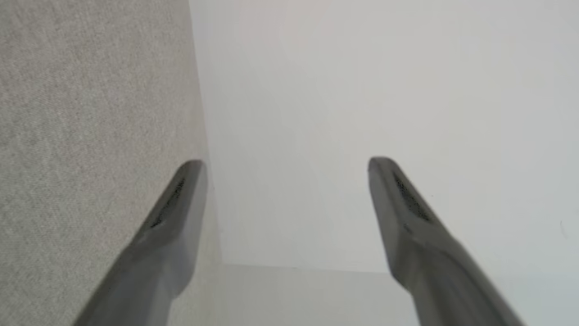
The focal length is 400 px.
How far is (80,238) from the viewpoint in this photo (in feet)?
0.702

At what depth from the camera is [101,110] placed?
0.220 meters

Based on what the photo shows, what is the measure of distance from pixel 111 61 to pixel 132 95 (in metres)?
0.031

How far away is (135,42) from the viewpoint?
9.97 inches

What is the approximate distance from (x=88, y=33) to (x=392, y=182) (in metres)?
0.180

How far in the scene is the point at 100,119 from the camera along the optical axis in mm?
219

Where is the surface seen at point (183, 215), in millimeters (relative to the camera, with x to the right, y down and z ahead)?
(-23, 11, 89)

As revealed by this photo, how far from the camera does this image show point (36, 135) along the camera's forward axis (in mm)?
174

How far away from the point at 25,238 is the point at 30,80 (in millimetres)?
68

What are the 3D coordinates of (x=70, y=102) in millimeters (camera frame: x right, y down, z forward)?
(-107, -29, 193)

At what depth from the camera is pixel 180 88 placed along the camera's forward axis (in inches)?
13.68

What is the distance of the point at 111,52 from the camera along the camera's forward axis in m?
0.225

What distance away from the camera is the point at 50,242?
193 millimetres

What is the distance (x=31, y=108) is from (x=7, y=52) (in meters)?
0.026

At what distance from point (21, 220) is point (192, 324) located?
0.300m

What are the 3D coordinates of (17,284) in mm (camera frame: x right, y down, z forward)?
(-116, 52, 178)

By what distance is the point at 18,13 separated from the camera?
15.6cm
